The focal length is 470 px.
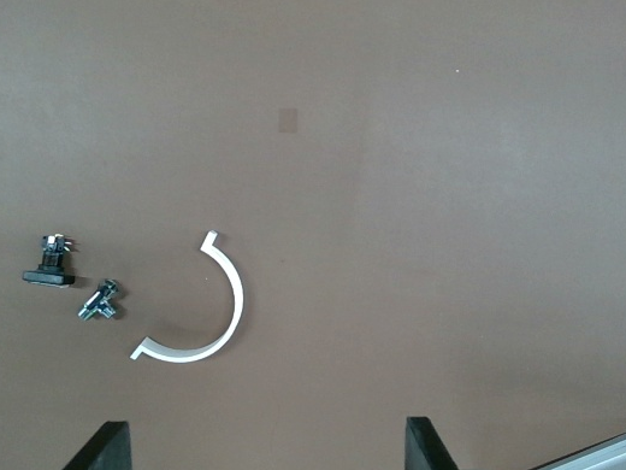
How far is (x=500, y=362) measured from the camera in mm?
619

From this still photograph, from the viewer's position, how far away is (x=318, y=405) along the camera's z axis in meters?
0.62

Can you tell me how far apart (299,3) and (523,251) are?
41.6 centimetres

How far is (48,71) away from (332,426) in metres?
0.58

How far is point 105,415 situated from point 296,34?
554 millimetres

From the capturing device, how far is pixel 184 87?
1.886 ft

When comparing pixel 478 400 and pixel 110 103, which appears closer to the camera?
pixel 110 103

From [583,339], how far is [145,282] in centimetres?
58.1

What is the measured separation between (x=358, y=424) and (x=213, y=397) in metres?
0.20

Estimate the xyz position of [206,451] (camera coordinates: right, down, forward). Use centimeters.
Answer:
(-14.6, 29.6, 62.2)

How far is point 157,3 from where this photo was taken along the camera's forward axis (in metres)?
0.56

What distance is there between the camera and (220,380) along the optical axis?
612 millimetres

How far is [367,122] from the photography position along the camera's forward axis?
0.58 m

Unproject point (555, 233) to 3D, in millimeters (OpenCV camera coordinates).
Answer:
(311, -2, 604)

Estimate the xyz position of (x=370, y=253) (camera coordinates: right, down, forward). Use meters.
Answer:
(0.073, 0.024, 0.601)

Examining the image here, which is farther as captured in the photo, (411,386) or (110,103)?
(411,386)

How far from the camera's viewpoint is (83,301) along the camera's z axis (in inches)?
23.51

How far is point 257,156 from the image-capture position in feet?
1.92

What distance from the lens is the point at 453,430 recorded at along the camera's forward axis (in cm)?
62.7

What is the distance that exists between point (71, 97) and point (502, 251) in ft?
1.89
